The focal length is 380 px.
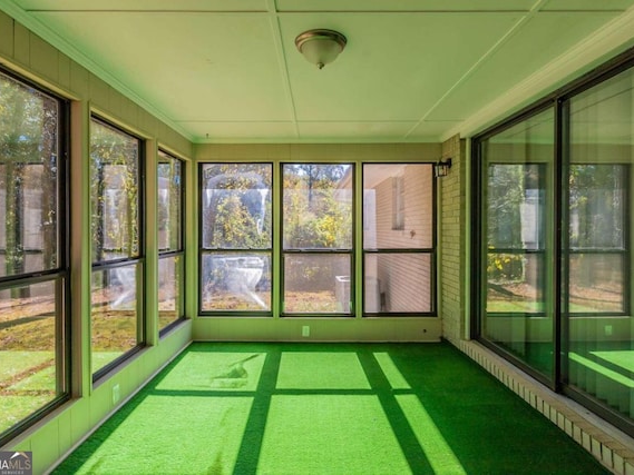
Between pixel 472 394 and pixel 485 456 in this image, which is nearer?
pixel 485 456

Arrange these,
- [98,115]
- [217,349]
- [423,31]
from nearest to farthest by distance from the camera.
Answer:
[423,31]
[98,115]
[217,349]

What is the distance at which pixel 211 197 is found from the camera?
498cm

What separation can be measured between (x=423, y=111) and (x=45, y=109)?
317 centimetres

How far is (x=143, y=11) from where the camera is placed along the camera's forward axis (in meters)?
2.06

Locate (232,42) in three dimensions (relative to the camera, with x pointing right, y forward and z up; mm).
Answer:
(-534, 2394, 1228)

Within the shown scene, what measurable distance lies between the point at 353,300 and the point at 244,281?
1.46 m

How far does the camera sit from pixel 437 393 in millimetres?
3354

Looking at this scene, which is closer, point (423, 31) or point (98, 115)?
point (423, 31)

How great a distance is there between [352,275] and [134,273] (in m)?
2.61

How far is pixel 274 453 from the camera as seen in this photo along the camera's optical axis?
97.1 inches

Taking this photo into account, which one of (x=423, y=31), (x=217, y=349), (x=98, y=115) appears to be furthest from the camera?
(x=217, y=349)

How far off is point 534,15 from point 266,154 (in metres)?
3.37

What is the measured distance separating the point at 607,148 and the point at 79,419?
400 centimetres

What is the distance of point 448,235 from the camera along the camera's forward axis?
477 cm

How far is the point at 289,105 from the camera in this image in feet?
11.7

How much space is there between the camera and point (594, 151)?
264 cm

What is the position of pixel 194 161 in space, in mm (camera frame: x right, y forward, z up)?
(-1579, 4893, 975)

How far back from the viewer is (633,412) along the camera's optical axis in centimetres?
234

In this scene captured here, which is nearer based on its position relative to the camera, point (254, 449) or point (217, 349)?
point (254, 449)

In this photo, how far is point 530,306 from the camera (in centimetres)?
335

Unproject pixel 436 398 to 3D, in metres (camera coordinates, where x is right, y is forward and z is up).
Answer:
(1.02, 3.24, -1.38)

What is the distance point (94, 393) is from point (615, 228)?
3770 millimetres
